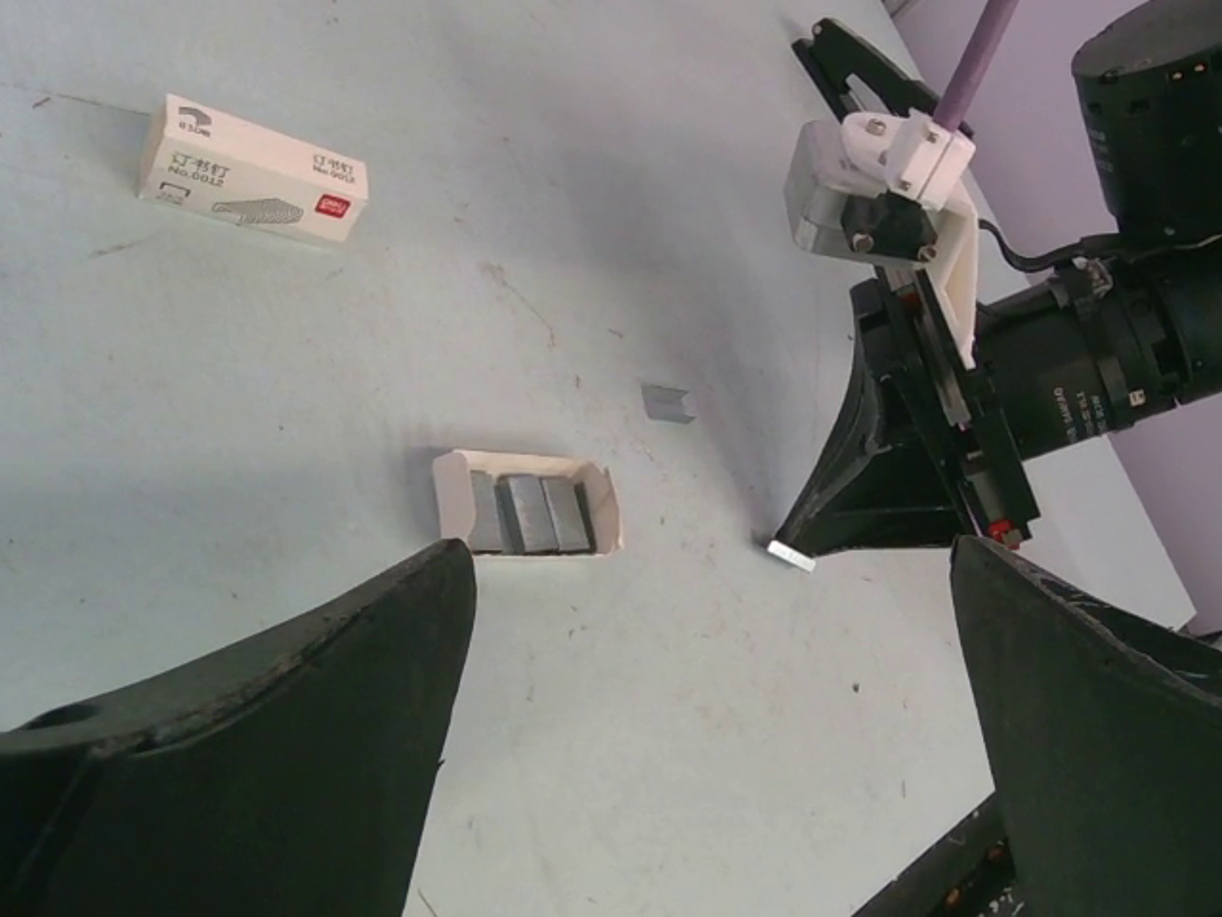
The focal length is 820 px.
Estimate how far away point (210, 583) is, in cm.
20.3
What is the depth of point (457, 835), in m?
0.22
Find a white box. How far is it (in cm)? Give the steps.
Location: (230, 170)
Endpoints: (241, 224), (268, 130)
Apparent size = √((268 − 241)² + (224 − 130)²) = 98 px
Physical size ≈ 2.9 cm
Depth = focal length × physical size / apparent size = 820 × 2.9 / 98 = 24.3 cm
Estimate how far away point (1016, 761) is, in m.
0.12
